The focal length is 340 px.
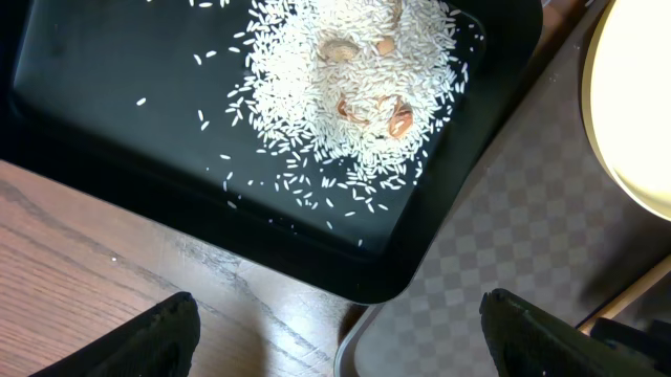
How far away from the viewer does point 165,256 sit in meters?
0.23

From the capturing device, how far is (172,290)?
0.765 ft

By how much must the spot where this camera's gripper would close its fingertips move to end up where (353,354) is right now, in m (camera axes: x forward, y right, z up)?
(0.147, 0.012, -0.084)

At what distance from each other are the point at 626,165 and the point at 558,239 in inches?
2.48

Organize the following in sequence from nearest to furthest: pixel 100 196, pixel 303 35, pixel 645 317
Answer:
1. pixel 100 196
2. pixel 303 35
3. pixel 645 317

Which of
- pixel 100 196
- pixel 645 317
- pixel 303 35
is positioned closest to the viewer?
pixel 100 196

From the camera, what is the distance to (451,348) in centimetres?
24.4

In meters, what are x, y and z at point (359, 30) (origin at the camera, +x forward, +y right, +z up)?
(0.192, 0.012, 0.090)

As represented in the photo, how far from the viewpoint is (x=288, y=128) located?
0.21 metres

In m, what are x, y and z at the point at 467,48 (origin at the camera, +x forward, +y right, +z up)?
(0.201, 0.077, 0.084)

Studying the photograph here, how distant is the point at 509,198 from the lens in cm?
22.2

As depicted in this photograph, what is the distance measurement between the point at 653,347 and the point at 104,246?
12.82 inches

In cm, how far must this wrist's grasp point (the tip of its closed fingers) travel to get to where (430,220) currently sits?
11.6

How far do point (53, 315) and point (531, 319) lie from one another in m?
0.30

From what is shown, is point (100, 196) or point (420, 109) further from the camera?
point (420, 109)

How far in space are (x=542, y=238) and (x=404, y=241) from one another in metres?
0.10

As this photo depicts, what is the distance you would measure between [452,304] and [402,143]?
118mm

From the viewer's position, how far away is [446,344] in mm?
243

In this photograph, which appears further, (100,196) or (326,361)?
(326,361)

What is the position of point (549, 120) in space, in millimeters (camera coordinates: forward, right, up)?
(212, 133, 43)

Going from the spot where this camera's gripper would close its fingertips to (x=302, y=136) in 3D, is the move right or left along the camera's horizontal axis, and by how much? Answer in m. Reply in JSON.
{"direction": "left", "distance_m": 0.021}

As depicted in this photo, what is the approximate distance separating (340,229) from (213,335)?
0.398 feet

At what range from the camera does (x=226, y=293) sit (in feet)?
0.77

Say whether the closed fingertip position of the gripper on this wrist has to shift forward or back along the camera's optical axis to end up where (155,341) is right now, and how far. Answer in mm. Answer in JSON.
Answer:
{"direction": "back", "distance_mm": 18}

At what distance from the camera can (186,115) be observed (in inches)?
8.06

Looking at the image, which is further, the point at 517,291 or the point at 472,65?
the point at 517,291

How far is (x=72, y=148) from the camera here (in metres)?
0.20
